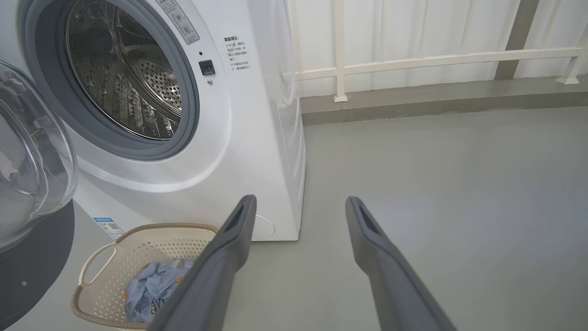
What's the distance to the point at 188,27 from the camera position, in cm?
Approx. 32.5 centimetres.
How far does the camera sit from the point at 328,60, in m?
Approx. 1.083 metres.
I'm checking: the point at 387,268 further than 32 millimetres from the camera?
Yep.
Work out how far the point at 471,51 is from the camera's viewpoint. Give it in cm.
Approx. 99.7 centimetres.
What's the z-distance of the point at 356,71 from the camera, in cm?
Approx. 107.3 centimetres.
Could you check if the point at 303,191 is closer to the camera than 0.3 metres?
Nope.
